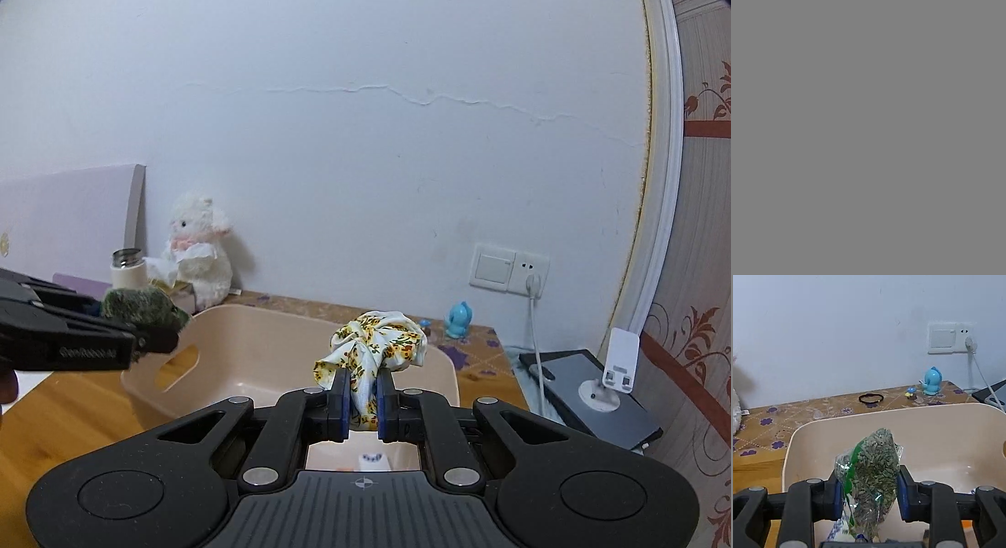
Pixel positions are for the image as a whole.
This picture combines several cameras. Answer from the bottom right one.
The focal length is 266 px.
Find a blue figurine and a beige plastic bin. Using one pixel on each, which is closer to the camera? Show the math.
Blue figurine: at (931, 380), depth ~ 68.9 cm
Beige plastic bin: at (943, 423), depth ~ 39.3 cm
Compare the depths: 39.3 < 68.9
Closer to the camera: beige plastic bin
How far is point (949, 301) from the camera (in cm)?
69.6
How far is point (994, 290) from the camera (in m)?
0.72
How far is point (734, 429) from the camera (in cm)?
52.2
